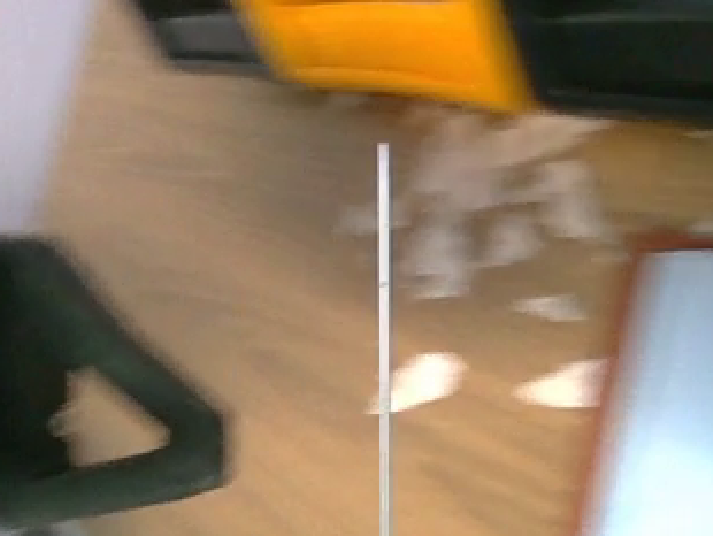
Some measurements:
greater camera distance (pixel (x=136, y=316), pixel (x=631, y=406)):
Pixel (x=136, y=316)
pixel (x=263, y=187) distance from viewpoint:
389 mm
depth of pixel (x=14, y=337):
189 mm
